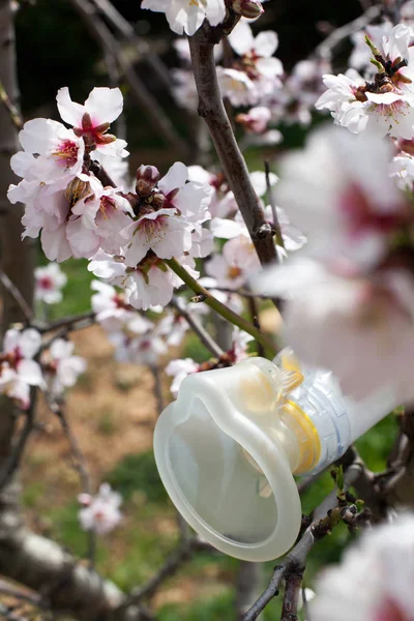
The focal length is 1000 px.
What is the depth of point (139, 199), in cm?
42.0
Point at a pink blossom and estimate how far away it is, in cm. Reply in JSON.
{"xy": [343, 197], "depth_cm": 28.1}
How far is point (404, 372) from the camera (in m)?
0.281
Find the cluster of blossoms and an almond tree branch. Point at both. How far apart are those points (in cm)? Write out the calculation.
Cluster of blossoms: at (104, 208), depth ≈ 40.5 cm
Almond tree branch: at (228, 140), depth ≈ 42.9 cm
Offset in the image plane ≈ 6.0 cm
Depth offset = 42.9 − 40.5 = 2.4 cm
Total distance = √(offset in the image plane² + depth offset²) = √(6.0² + 2.4²) = 6.5 cm
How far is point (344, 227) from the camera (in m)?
0.279
